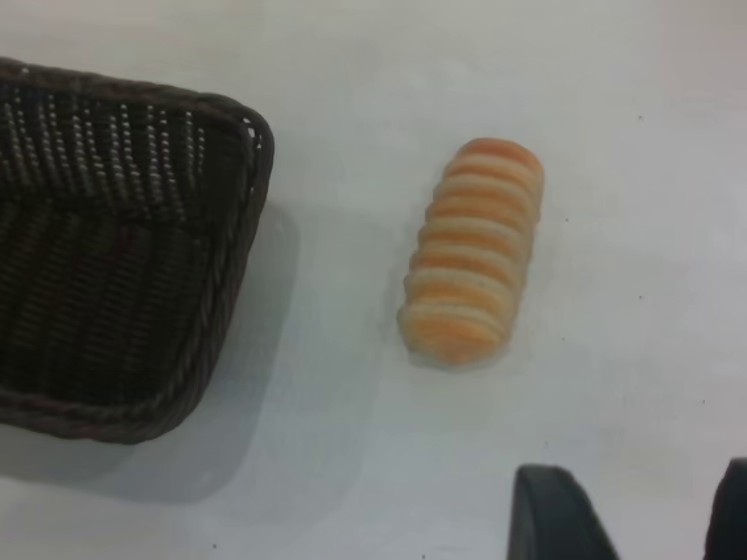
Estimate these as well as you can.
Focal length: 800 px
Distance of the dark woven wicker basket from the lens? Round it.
approx. 20 inches

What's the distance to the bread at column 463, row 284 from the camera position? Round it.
approx. 17 inches

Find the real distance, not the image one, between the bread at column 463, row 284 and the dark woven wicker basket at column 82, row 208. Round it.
approx. 10 inches

